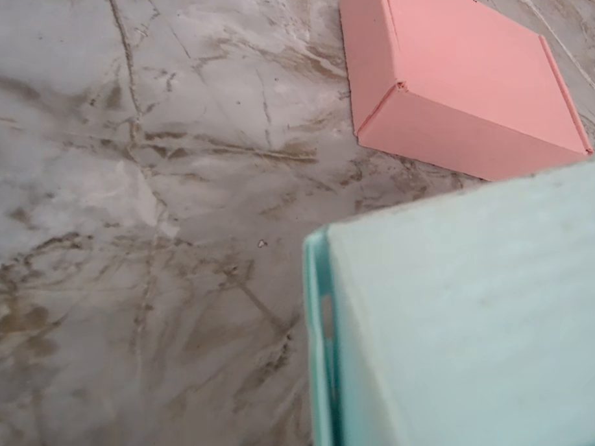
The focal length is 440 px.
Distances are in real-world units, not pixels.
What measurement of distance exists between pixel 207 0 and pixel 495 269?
21.8 centimetres

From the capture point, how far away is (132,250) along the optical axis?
0.165 m

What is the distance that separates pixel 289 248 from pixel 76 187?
82 mm

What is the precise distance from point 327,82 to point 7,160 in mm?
152

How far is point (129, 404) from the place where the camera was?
145 millimetres

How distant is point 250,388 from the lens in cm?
16.1

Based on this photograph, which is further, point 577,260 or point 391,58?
point 391,58

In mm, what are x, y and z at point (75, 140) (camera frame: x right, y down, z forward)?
(-82, -29, 174)

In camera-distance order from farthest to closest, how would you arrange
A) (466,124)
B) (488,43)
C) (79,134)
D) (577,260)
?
(488,43) > (466,124) > (79,134) > (577,260)

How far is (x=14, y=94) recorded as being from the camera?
0.566 feet

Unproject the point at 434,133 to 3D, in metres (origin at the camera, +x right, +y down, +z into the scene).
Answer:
(0.075, -0.045, 0.229)

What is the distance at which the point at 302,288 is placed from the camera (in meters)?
0.185

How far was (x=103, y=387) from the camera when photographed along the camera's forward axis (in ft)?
0.475

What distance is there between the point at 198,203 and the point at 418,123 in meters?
0.118

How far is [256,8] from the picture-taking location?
9.69 inches

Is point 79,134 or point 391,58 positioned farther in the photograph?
point 391,58

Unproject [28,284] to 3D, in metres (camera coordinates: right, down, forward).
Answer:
(-0.084, 0.018, 0.149)

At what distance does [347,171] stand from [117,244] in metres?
0.112

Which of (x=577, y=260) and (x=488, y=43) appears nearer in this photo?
(x=577, y=260)

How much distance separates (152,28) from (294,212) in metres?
0.105

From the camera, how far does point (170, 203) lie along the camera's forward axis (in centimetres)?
17.9

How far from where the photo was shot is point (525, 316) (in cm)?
6.0

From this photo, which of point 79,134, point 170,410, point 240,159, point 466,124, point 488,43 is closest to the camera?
point 170,410
